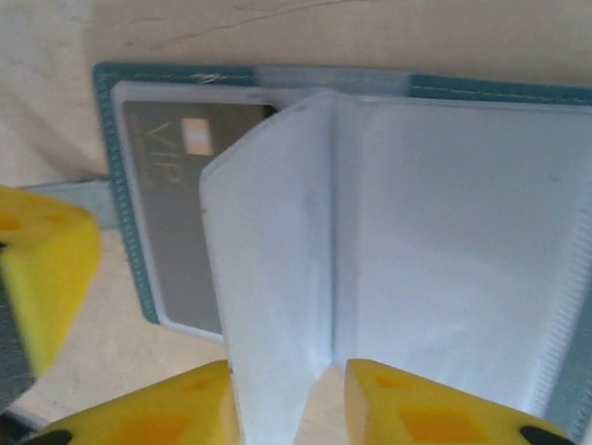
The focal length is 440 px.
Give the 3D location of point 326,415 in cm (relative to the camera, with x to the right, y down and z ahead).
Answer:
(1.3, 7.9, 18.1)

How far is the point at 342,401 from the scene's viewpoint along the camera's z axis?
174mm

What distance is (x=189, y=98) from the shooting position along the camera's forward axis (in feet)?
0.411

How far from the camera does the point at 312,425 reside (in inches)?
7.36

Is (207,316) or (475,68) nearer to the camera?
(475,68)

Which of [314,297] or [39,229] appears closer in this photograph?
[39,229]

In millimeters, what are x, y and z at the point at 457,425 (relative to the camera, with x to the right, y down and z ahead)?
(25, 32, 70)

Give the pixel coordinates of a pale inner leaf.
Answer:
[268, 282]

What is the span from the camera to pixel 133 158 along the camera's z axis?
0.469 feet

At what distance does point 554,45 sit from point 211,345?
156 millimetres

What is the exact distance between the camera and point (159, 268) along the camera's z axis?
0.541 ft

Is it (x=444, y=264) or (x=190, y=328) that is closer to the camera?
(x=444, y=264)

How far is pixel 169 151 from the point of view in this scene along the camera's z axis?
0.444 feet

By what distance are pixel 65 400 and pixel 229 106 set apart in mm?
221

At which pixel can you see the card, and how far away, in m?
(172, 214), 0.147 m

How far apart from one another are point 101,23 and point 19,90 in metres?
0.049

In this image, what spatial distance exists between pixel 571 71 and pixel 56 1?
146 millimetres

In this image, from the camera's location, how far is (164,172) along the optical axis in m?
0.140

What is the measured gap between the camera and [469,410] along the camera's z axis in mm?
69
